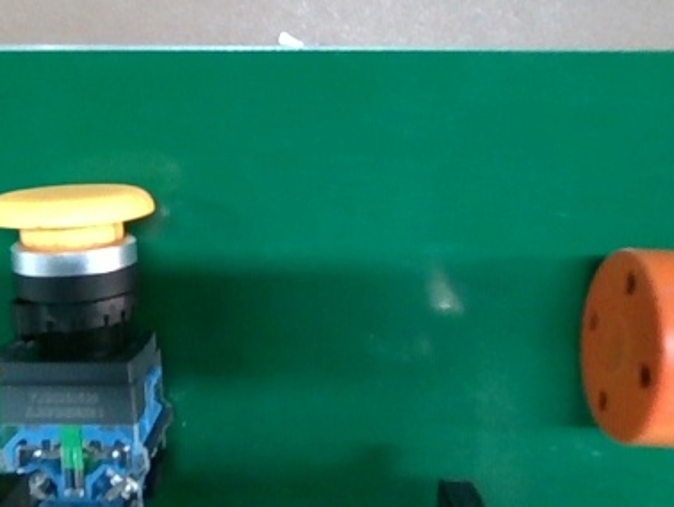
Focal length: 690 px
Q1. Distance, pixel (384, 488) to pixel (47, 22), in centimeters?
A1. About 19.1 centimeters

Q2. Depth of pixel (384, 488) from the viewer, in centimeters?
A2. About 18.4 centimeters

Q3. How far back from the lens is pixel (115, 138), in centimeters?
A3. About 17.0 centimeters

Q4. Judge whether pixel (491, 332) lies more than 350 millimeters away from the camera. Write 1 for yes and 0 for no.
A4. 0

